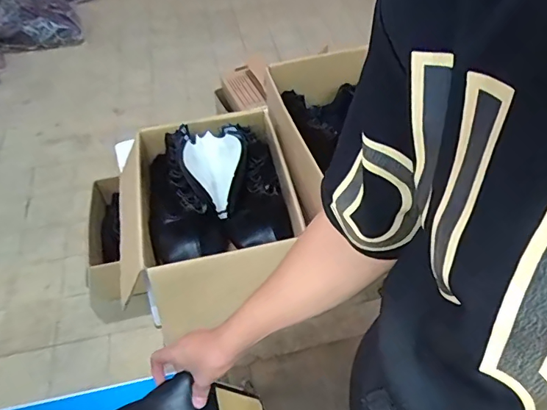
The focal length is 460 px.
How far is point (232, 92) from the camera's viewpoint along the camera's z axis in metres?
1.921

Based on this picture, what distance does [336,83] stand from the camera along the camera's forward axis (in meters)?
1.250

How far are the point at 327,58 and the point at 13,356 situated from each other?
1526 mm

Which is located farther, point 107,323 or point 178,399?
point 107,323

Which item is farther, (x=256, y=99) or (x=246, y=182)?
(x=256, y=99)

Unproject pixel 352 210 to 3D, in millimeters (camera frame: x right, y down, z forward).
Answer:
(71, 5, 412)

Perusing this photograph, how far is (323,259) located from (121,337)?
1512mm

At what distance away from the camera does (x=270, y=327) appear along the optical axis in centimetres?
53.8

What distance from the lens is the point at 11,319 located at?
1.882 meters

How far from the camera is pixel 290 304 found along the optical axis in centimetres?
50.5

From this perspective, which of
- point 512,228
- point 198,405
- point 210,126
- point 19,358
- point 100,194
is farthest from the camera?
point 100,194

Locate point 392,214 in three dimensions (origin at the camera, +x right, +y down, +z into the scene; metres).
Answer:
(0.097, 0.007, 0.371)

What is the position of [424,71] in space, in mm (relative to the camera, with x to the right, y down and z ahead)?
(83, -73, 248)

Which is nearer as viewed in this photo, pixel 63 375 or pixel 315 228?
pixel 315 228

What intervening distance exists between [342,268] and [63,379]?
5.296ft

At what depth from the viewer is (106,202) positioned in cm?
196.9

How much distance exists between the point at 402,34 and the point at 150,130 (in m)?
0.887

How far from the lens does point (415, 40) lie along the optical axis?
0.813 ft

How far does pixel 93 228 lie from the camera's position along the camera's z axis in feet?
5.673

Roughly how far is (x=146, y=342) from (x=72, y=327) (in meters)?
0.274

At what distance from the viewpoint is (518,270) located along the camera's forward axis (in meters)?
0.192

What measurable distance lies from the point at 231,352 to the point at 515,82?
18.57 inches

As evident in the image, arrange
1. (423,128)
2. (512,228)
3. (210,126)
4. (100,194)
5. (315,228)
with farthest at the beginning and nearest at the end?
(100,194) → (210,126) → (315,228) → (423,128) → (512,228)
